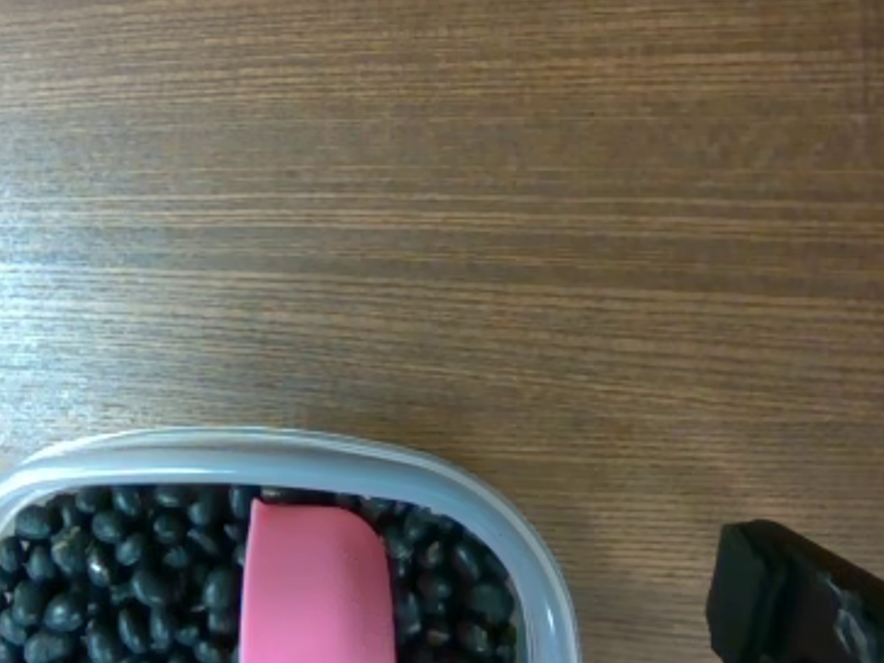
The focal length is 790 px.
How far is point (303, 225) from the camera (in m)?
0.27
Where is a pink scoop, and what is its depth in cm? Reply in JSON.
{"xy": [320, 659], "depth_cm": 17.5}
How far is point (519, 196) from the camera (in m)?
0.25
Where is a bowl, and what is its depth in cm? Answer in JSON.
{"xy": [244, 454], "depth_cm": 19.1}
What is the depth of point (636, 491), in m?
0.24
